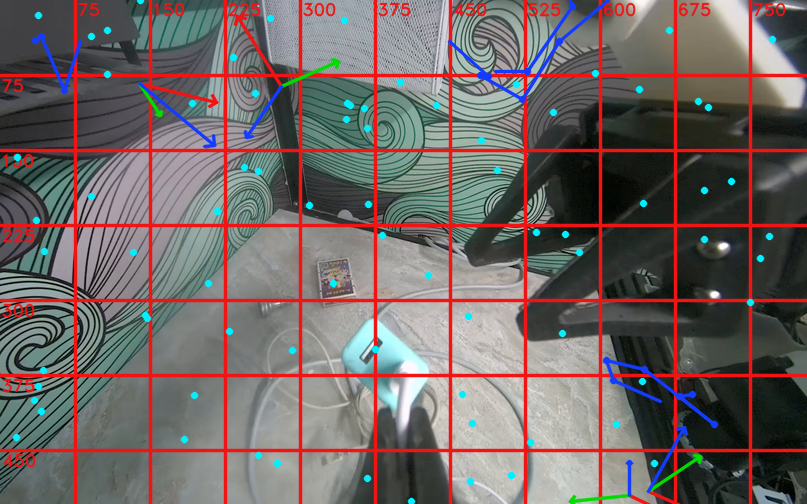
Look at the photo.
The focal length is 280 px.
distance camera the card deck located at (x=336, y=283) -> The depth is 498 mm.
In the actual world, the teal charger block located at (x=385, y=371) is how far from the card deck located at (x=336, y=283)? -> 383 mm or so.
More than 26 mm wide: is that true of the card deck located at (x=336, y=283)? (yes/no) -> Yes
